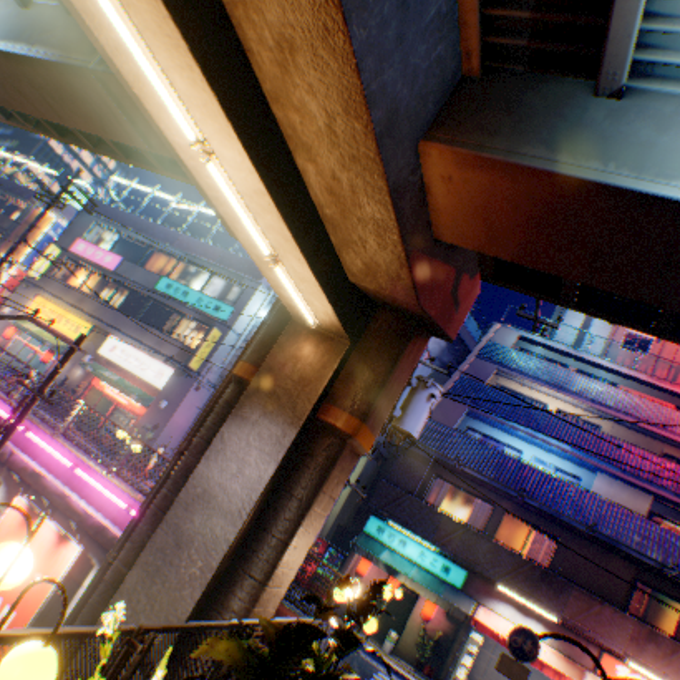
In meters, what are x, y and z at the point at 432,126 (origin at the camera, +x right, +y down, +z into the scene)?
(1.20, -2.78, 6.91)

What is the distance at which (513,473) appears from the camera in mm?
21350

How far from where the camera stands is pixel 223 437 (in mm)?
10654

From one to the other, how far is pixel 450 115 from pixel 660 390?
2596 centimetres

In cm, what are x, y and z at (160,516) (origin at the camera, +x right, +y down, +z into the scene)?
(-363, 355, 1067)

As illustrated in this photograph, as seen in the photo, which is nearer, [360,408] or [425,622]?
[360,408]

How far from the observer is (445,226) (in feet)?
26.9

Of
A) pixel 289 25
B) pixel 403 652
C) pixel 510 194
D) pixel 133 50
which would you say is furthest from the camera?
pixel 403 652

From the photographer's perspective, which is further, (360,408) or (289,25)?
(360,408)

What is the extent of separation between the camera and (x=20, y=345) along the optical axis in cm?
3383

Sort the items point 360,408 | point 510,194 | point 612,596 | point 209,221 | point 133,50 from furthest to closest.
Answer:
point 209,221 → point 612,596 → point 360,408 → point 510,194 → point 133,50

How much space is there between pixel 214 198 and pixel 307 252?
5.34 feet

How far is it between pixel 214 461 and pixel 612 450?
18.8m

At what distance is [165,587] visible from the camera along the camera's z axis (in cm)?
962

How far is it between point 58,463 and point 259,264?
981 centimetres

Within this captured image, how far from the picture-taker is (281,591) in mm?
10450

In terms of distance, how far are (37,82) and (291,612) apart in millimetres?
12955

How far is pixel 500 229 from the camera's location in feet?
24.8

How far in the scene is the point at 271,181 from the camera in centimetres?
689

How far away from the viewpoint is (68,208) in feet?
136

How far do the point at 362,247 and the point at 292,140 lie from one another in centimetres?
217

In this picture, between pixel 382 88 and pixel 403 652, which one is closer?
pixel 382 88

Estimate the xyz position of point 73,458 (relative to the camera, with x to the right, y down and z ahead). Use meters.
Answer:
(-7.56, 3.35, 14.99)
